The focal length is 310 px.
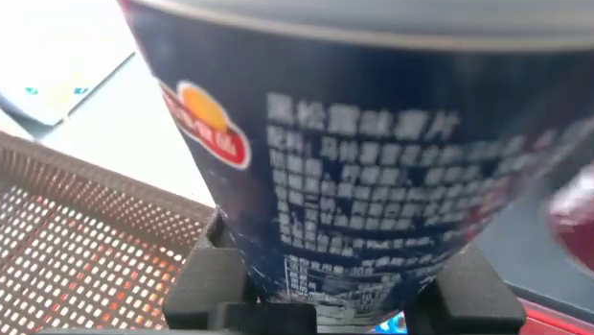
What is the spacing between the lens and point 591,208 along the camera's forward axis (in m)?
0.186

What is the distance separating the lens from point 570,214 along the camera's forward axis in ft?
0.640

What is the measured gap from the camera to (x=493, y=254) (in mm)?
196

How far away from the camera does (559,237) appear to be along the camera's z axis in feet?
0.649

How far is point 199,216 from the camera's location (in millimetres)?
284
